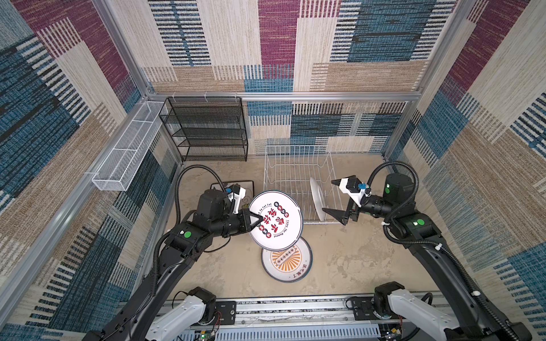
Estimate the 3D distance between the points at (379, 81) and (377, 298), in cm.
84.4
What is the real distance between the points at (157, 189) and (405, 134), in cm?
126.0
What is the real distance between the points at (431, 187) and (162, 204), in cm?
124.9
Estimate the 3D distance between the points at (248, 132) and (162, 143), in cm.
43.9
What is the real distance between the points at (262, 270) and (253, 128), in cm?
68.7
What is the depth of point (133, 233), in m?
0.85
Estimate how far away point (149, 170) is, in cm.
97.6
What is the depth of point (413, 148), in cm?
103.6
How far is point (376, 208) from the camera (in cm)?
57.9
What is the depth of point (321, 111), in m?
1.06
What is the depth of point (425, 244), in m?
0.47
